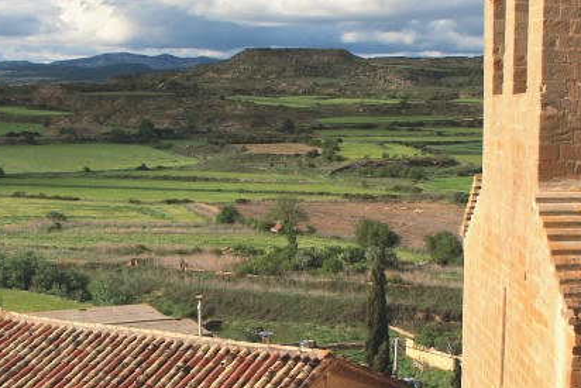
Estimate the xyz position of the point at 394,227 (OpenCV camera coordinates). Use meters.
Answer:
(5.99, 1.98, 59.86)

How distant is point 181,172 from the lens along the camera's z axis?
76537mm

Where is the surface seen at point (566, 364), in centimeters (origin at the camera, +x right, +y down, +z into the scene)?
(245, 152, 923)

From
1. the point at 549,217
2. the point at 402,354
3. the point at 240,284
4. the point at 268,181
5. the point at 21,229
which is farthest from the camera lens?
the point at 268,181

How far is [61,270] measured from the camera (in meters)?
48.0

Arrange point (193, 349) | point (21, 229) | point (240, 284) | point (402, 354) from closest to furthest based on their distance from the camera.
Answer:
point (193, 349)
point (402, 354)
point (240, 284)
point (21, 229)

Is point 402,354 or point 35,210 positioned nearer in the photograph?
point 402,354

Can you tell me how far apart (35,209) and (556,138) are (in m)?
55.4

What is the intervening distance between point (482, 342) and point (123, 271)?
3807cm

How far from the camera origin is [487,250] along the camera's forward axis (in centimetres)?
1328

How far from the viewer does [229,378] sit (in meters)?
14.1

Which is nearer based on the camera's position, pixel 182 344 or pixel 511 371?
pixel 511 371

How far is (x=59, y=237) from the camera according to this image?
187 feet

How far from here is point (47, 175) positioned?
73.9 metres

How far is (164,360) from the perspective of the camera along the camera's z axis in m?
14.9

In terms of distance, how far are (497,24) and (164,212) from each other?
169 ft

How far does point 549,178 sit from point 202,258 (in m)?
43.8

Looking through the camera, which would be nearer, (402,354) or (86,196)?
(402,354)

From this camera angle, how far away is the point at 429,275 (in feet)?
167

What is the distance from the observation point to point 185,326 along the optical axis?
87.2 feet

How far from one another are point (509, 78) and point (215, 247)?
44.0 meters

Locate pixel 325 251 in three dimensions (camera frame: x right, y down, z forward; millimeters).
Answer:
(1793, 3048, 53966)

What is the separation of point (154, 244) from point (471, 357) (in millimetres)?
42276
